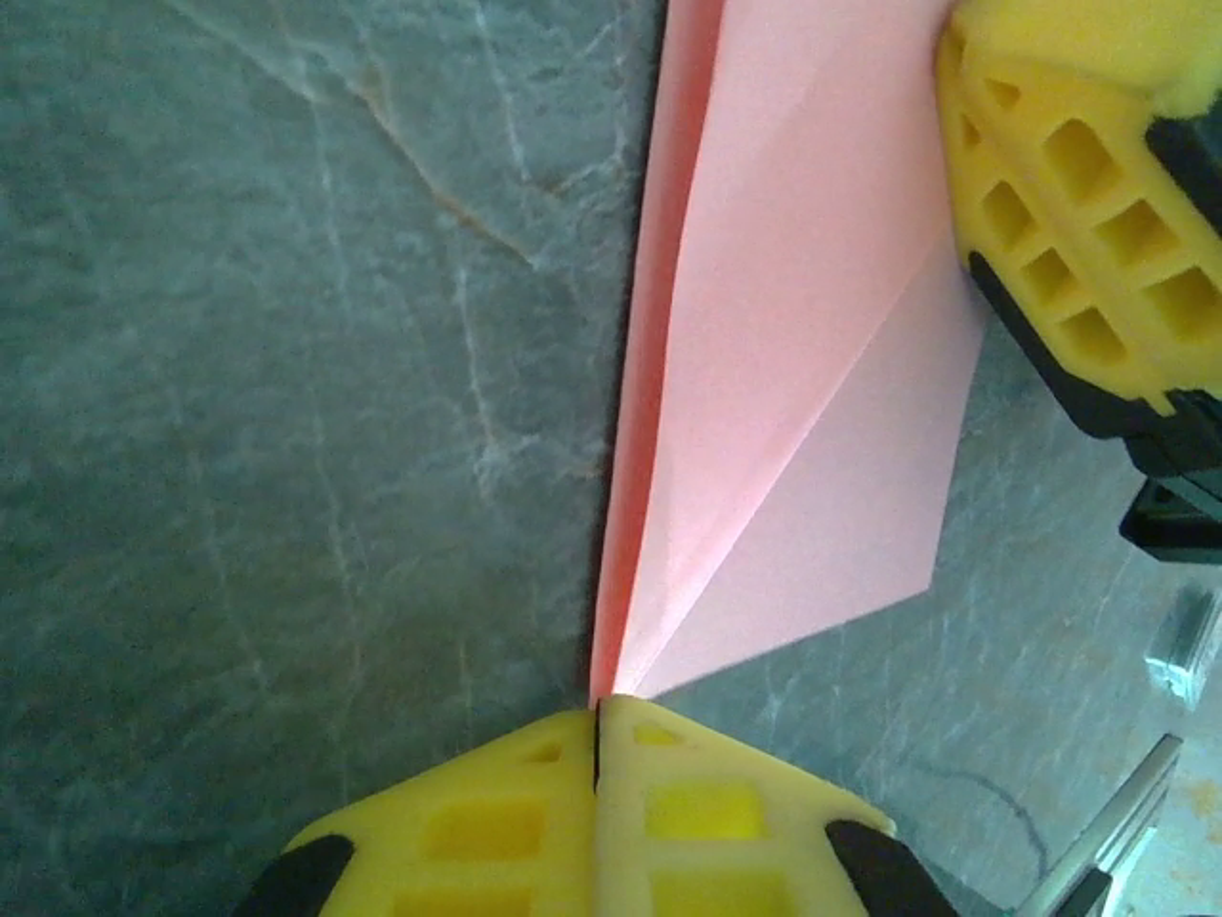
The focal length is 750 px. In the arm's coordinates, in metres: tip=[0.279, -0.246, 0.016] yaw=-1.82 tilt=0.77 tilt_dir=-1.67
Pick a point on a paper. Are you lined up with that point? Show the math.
Paper: at (804, 325)
Spot straight below the gripper: (584, 719)
Error right in the picture: about 0.042 m
Error up in the picture: about 0.045 m
Picture right, in the arm's axes = (cos(yaw), sin(yaw)) = (cos(-1.82), sin(-1.82)) = (-0.247, -0.969)
Picture up, in the arm's axes = (-sin(yaw), cos(yaw)) = (0.969, -0.247)
Move = error right * picture right + error up * picture up = 0.042 * (-0.247, -0.969) + 0.045 * (0.969, -0.247) = (0.033, -0.052) m
Goal = tip + move = (0.279, -0.246) + (0.033, -0.052) = (0.312, -0.298) m
Length of the move = sqrt(0.033^2 + (-0.052)^2) = 0.062 m
Lined up (within 0.02 m)? 0.062 >= 0.02, so no
